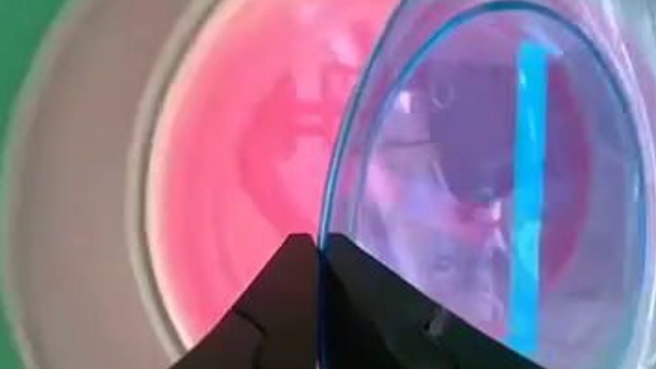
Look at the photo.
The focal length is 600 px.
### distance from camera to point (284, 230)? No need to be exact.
roughly 8 inches

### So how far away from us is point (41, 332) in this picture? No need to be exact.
roughly 8 inches

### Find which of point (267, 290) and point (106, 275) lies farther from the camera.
point (106, 275)

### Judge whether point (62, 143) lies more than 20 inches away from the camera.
no

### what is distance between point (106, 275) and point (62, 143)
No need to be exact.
roughly 2 inches

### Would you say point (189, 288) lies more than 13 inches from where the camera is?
no

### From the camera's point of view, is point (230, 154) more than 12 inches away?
no

